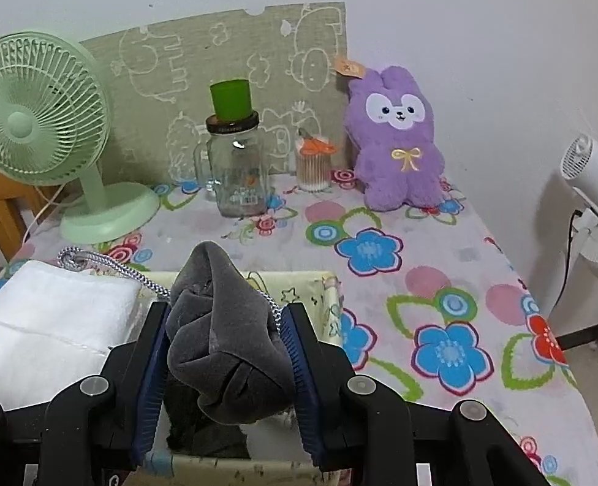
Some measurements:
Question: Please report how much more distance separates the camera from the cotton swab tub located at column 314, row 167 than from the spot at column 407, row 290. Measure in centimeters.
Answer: 16.7cm

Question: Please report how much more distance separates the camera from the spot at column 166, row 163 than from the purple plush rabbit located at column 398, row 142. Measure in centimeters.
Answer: 13.0cm

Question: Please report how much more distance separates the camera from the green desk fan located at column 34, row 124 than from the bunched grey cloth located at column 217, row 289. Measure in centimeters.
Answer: 24.1cm

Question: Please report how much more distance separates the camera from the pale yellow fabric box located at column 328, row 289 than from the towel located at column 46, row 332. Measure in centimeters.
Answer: 16.3cm

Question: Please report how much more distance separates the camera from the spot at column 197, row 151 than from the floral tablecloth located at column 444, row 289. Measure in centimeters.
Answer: 22.9cm

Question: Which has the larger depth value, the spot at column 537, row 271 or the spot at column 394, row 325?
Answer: the spot at column 537, row 271

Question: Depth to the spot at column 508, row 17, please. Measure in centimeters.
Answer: 50.4cm

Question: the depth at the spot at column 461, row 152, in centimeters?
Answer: 64.8cm

